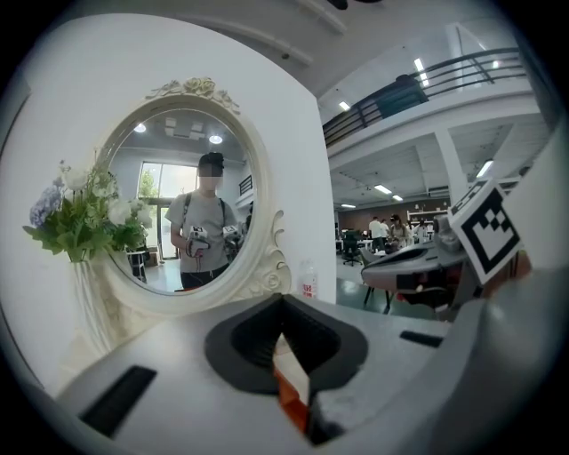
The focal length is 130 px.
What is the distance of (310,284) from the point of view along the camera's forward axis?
490mm

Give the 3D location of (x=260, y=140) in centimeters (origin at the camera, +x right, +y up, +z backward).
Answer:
(-7.6, 28.9, -39.8)

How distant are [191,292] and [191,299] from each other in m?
0.02

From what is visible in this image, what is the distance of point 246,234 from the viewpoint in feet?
1.30

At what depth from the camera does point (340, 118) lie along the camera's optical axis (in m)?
2.50

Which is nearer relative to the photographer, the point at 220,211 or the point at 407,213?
the point at 220,211

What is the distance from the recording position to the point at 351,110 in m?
2.22

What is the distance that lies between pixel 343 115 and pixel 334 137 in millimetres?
582

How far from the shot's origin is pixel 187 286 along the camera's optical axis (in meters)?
0.30

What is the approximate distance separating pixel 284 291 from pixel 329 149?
316.0 centimetres

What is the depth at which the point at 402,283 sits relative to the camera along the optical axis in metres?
0.11

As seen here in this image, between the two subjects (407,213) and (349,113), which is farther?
(407,213)

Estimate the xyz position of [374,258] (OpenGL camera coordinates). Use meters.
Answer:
(1.369, -0.459, -1.744)

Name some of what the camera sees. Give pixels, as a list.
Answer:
- box (290, 397)

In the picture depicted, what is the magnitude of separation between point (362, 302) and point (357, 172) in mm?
3166

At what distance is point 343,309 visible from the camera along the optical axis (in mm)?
75

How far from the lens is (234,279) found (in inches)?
13.12

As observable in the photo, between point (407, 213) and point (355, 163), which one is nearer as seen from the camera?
point (355, 163)
